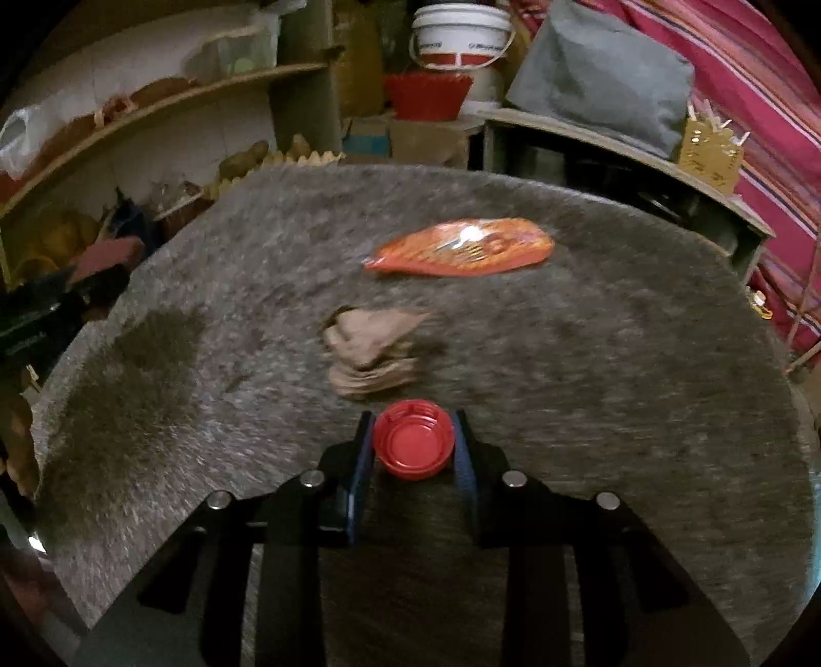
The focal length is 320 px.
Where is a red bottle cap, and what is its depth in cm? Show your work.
Location: (413, 447)
Endpoints: (410, 399), (418, 481)
Span in pixels = sqrt((418 - 410)**2 + (481 - 399)**2) = 82 px
True span ~ 3.0 cm
Depth = focal length * true span / span in pixels = 320 * 3.0 / 82 = 11.7 cm
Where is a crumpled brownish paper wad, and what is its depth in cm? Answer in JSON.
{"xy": [372, 349], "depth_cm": 13.8}
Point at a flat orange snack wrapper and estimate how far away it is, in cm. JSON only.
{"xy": [462, 248], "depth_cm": 23.7}
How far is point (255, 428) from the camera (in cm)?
14.5
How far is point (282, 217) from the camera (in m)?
0.30
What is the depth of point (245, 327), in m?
0.20
